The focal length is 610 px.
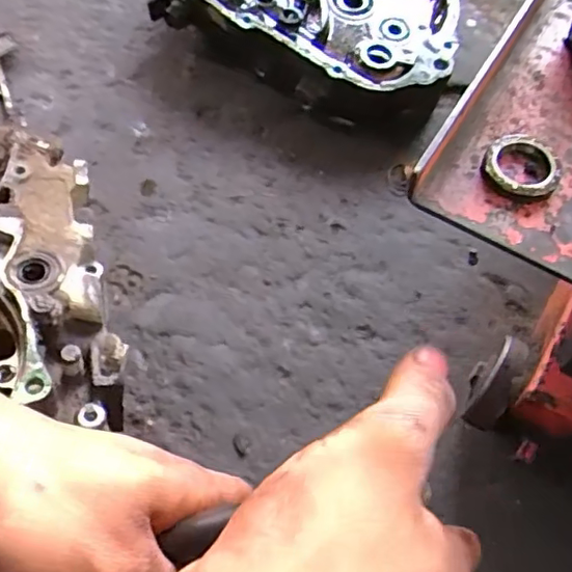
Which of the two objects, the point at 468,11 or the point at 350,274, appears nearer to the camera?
the point at 350,274

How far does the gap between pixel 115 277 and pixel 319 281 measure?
0.129 metres

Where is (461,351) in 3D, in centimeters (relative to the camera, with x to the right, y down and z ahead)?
(10.6, 3.9, 37.1)

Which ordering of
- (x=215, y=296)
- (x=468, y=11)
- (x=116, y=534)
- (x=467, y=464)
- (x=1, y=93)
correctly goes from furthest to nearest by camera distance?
1. (x=468, y=11)
2. (x=1, y=93)
3. (x=215, y=296)
4. (x=467, y=464)
5. (x=116, y=534)

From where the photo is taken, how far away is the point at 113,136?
0.450 metres

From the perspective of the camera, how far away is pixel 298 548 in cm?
15.5

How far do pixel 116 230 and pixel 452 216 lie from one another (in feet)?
0.844

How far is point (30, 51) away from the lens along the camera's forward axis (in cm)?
48.2

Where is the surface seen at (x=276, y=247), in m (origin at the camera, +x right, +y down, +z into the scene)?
(-0.006, -0.025, 0.405)

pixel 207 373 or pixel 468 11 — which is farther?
pixel 468 11

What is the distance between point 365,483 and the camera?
0.165 meters

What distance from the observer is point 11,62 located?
0.473 m

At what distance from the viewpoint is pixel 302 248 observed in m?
0.405

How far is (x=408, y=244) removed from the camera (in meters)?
0.413

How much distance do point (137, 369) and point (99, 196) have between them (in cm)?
13.0

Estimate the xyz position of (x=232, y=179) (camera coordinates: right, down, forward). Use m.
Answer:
(-0.038, -0.075, 0.430)

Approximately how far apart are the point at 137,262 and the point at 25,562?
0.230 meters

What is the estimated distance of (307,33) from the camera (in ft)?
1.452

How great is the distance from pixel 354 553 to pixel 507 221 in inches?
4.89

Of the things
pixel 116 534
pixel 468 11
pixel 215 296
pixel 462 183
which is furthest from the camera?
pixel 468 11

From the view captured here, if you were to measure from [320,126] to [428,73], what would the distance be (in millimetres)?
84

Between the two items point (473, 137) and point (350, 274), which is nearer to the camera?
point (473, 137)

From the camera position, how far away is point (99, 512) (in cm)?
19.7
